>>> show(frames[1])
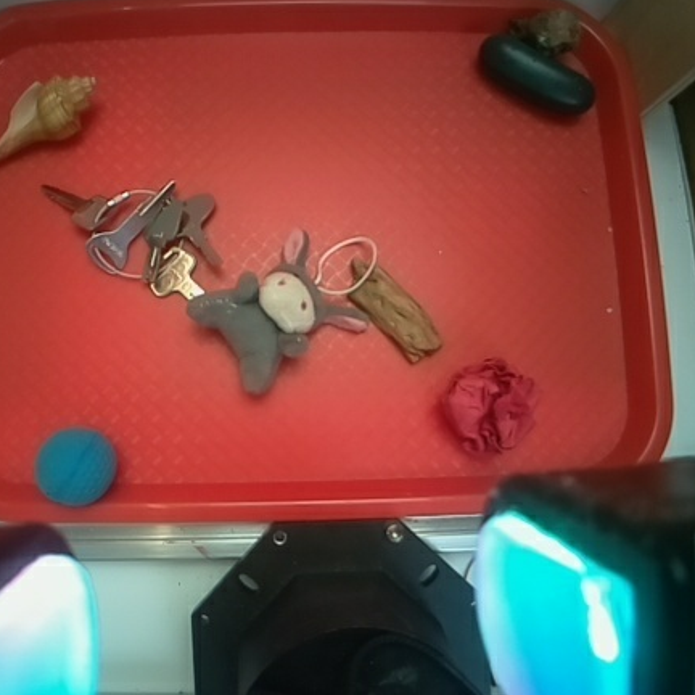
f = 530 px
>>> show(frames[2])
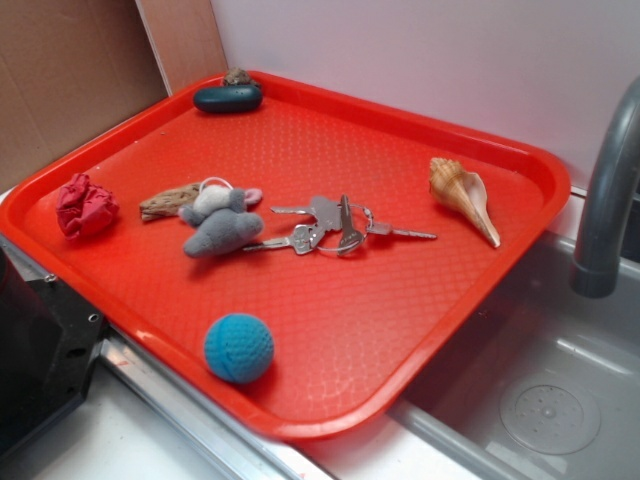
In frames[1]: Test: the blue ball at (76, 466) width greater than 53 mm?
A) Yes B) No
B)
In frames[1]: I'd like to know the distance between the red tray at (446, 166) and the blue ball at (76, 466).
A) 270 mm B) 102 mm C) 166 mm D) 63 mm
A)
